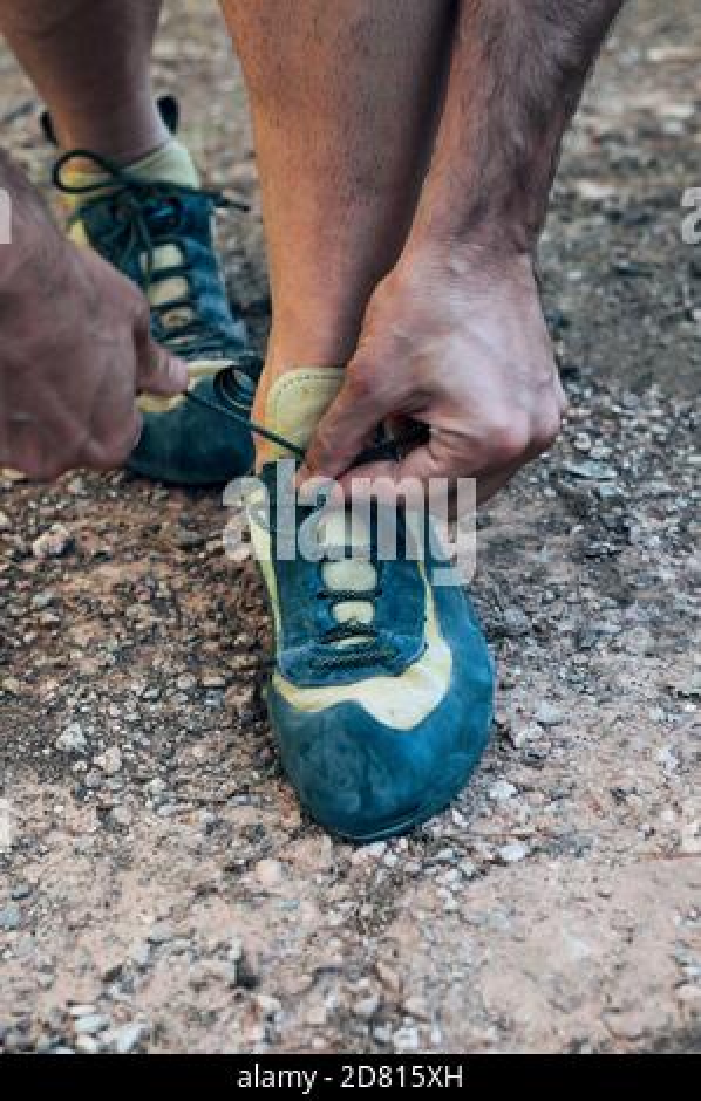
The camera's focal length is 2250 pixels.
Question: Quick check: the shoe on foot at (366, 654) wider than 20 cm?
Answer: no

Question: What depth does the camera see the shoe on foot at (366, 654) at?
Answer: 989 mm

